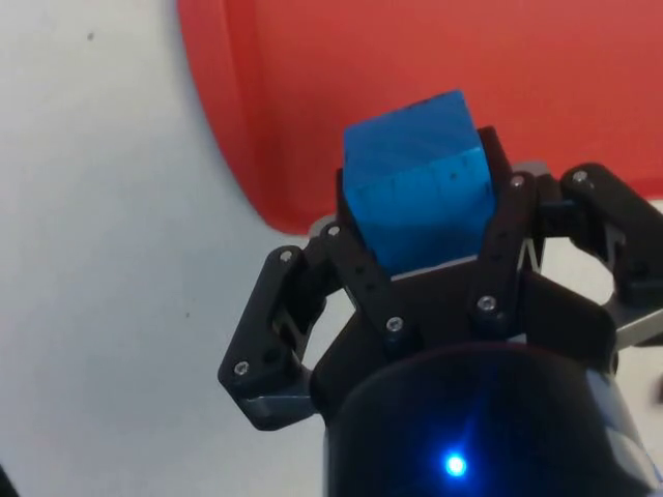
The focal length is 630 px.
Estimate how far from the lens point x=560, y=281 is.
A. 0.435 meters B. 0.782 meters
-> A
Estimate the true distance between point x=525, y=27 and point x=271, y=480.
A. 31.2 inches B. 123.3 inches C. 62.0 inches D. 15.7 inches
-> D
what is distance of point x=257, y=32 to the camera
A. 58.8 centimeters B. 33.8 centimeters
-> B
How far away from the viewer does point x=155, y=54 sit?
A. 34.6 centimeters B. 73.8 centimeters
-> A
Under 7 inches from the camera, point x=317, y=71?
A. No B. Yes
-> A
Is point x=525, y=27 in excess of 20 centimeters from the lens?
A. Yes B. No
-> A
